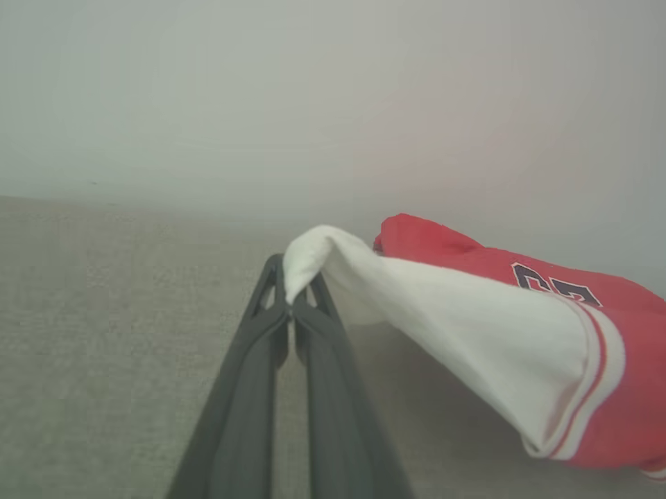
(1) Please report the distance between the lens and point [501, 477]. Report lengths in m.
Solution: Close to 0.179 m.
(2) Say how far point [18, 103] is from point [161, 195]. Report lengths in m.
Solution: ~0.190 m
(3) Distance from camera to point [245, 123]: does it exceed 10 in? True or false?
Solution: true
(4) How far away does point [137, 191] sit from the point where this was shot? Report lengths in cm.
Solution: Roughly 42.6 cm.
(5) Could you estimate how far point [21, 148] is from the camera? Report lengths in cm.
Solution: I'd estimate 38.5 cm.
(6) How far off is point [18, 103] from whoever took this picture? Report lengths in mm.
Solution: 354 mm or so.
